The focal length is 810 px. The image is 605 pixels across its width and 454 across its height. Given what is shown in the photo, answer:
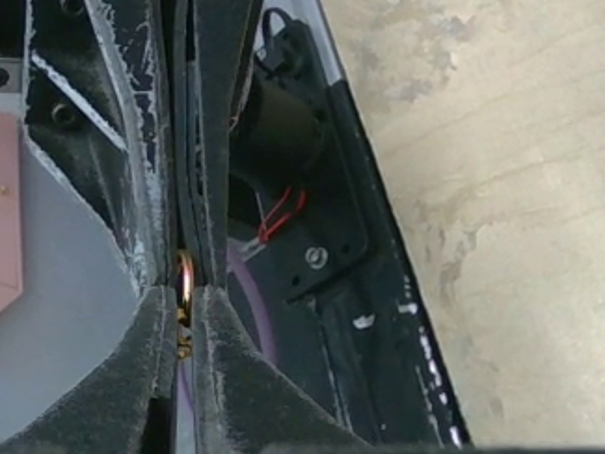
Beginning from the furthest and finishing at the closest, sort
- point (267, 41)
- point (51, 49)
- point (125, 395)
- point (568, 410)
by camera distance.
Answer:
point (267, 41)
point (568, 410)
point (51, 49)
point (125, 395)

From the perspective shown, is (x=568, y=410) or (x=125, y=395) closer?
(x=125, y=395)

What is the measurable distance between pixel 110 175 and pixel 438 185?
301mm

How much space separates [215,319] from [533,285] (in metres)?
0.31

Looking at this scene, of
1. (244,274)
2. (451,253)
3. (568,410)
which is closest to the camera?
(568,410)

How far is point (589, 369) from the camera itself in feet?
1.23

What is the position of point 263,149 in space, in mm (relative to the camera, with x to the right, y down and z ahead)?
(-25, -46, 486)

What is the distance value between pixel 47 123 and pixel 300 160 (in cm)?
31.0

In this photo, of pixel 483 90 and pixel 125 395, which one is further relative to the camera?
pixel 483 90

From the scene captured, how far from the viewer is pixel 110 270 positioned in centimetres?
65.3

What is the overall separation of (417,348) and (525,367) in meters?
0.06

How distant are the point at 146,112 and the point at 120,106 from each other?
16mm

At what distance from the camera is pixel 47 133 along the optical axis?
20.2cm

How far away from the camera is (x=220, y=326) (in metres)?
0.12

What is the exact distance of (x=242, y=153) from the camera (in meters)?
0.48

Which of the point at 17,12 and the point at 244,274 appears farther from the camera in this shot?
the point at 244,274

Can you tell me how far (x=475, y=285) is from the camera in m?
0.42

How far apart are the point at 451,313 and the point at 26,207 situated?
0.51 m

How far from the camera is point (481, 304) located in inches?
16.49

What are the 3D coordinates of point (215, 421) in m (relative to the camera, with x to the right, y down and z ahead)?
(-0.009, 0.020, 0.083)

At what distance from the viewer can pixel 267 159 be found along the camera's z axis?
49.2 cm

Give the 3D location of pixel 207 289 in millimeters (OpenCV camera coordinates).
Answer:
(-16, 11, 136)

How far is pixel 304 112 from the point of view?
0.51m
